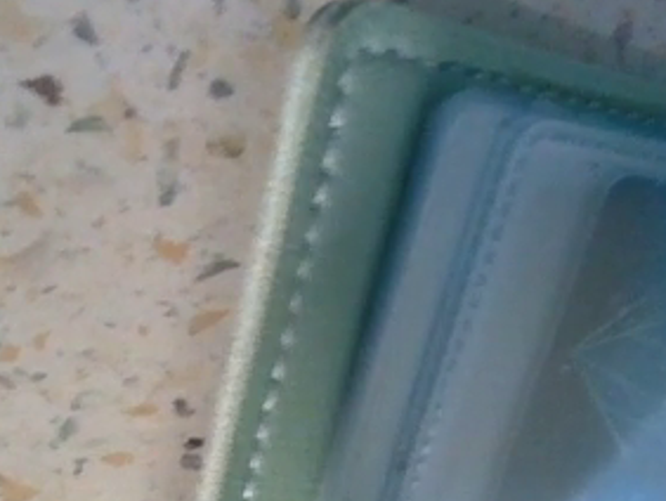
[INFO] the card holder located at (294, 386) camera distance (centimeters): 8.3
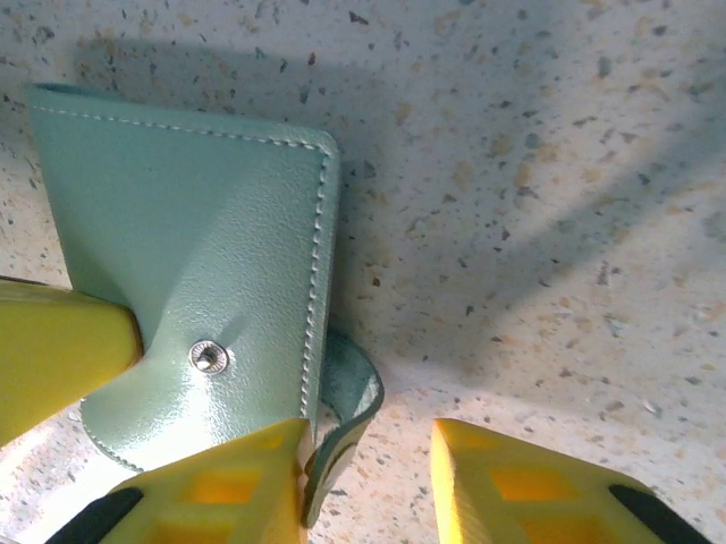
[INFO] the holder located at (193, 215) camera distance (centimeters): 9.5
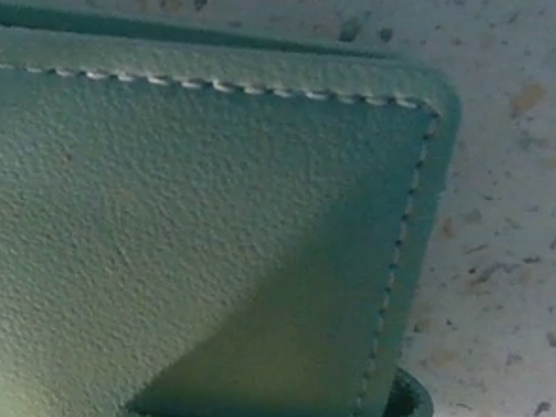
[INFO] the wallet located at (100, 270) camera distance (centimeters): 7.8
